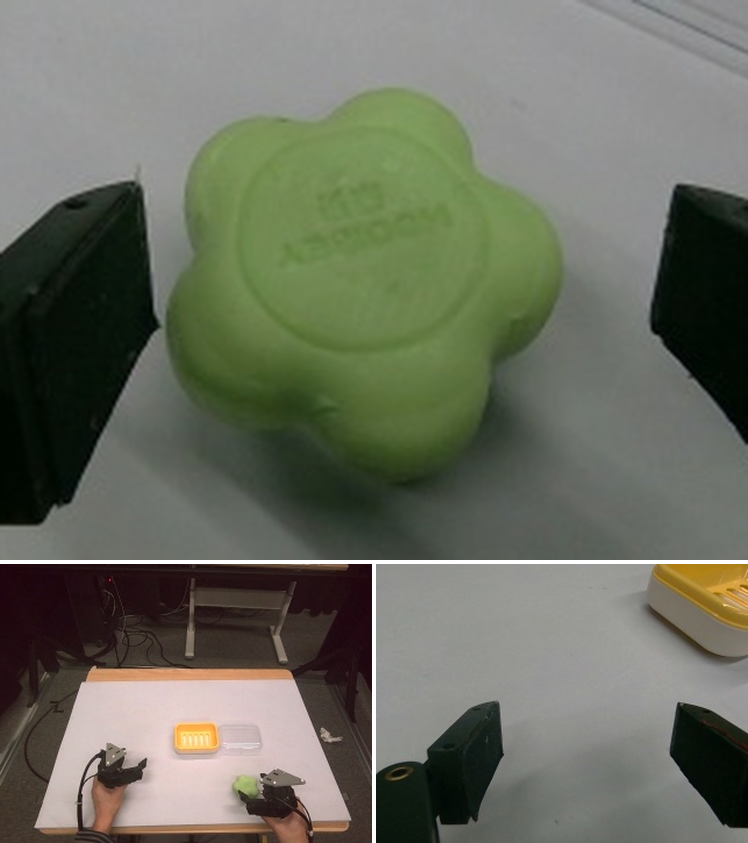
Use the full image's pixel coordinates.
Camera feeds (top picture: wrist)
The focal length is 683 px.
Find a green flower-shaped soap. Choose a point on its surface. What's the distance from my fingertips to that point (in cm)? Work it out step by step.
Where the fingertips would meet: at (397, 236), depth ≈ 11.2 cm
Green flower-shaped soap: at (364, 292), depth ≈ 10.3 cm
Ahead = object depth - fingertip depth = 10.3 - 11.2 = -0.9 cm
Right of the fingertips ≈ -0.6 cm
Down from the fingertips ≈ 0.8 cm
Distance = sqrt(ahead^2 + right^2 + down^2) = sqrt((-0.9)^2 + (-0.6)^2 + 0.8^2) = 1.3 cm
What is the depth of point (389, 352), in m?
0.10
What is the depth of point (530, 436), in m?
0.12
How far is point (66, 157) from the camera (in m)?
0.15
